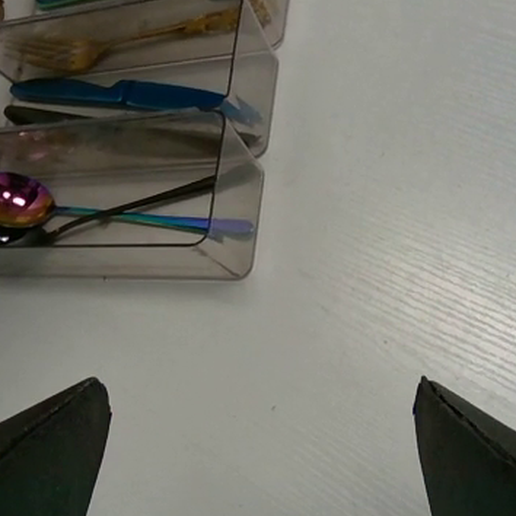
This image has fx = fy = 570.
Robot, is the gold fork under 19 centimeters from your finger tips? Format: JSON Answer: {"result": false}
